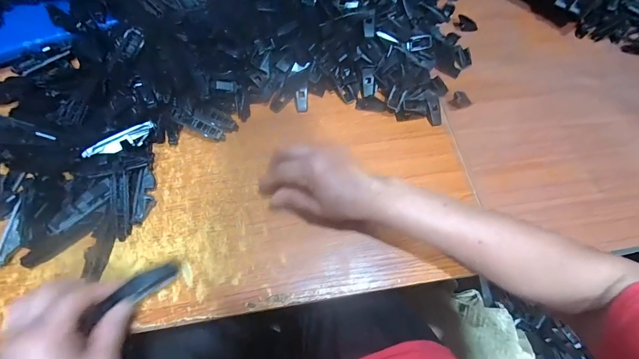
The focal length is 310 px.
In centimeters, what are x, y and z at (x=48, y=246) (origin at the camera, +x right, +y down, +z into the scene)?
(-29.6, 7.3, 34.3)

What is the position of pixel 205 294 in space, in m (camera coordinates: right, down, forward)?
(-0.123, 0.124, 0.340)

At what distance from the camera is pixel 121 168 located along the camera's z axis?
364 millimetres

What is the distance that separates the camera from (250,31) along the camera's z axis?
0.447 m

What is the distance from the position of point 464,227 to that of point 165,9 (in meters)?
0.461

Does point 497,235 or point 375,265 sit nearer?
point 497,235

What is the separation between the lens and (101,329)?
0.272 meters

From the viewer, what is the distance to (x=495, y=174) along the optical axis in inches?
17.29

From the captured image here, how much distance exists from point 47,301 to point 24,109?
282 millimetres

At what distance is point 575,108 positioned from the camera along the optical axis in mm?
481

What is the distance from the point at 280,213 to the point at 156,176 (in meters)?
0.165

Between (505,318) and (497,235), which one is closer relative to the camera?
(497,235)

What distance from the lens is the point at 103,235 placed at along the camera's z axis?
35.6cm

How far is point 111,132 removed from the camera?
365mm

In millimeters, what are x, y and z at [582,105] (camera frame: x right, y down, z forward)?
(405, -115, 484)

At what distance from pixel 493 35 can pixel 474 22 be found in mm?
39

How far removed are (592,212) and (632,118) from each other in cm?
19.1

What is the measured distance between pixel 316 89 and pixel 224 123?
140mm

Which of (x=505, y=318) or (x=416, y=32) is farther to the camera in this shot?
(x=505, y=318)

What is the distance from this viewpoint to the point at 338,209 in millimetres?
322

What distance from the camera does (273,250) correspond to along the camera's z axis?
36.2 cm

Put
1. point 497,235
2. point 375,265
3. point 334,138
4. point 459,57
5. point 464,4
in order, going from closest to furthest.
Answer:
point 497,235 → point 375,265 → point 334,138 → point 459,57 → point 464,4

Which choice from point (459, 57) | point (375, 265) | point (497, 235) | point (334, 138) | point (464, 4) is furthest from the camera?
point (464, 4)
